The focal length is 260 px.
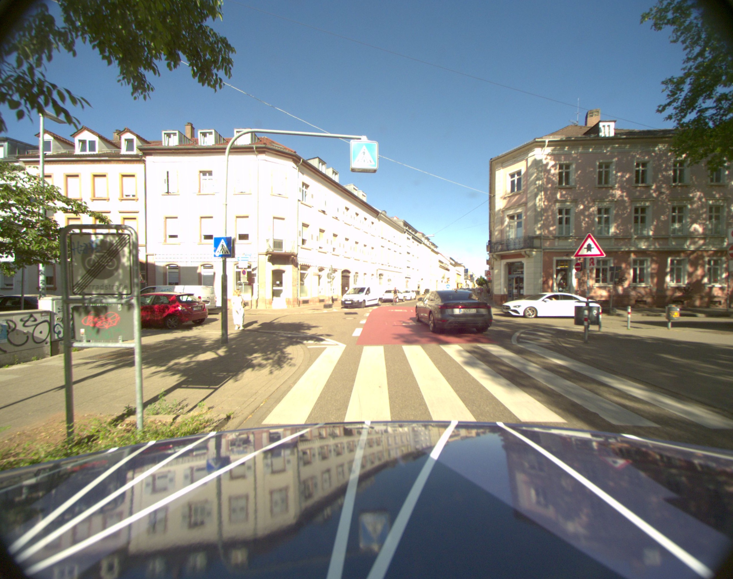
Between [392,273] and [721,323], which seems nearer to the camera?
[721,323]

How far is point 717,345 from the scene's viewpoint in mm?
7853

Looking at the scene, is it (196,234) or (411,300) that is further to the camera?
(411,300)

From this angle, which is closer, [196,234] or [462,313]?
[462,313]

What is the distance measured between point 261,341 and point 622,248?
964 inches

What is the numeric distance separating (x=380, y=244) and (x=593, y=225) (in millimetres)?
23405

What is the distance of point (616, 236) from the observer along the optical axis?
1851 centimetres

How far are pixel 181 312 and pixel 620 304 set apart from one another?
1062 inches

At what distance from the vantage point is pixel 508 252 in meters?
20.4

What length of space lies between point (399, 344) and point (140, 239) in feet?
74.8

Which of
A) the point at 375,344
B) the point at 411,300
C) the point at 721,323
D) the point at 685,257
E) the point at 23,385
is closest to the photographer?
the point at 23,385

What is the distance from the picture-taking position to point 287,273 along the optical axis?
66.9ft

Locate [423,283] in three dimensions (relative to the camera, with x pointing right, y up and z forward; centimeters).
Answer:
(1343, 201, 6188)

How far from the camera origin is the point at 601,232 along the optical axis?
61.6 feet

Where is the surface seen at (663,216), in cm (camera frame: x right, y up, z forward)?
(2100, 538, 1832)

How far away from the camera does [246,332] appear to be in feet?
34.3

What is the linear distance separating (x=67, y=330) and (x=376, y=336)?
8.02 metres

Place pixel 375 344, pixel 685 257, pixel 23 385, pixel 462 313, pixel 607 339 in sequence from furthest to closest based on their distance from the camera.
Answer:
pixel 685 257 → pixel 607 339 → pixel 375 344 → pixel 462 313 → pixel 23 385

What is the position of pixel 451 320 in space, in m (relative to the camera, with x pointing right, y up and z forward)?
(2.49, -0.83, 7.64)

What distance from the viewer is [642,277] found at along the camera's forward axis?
62.5 ft

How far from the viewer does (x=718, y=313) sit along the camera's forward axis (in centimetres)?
1742

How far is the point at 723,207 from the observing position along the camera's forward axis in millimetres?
18200

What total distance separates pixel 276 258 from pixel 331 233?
288 inches
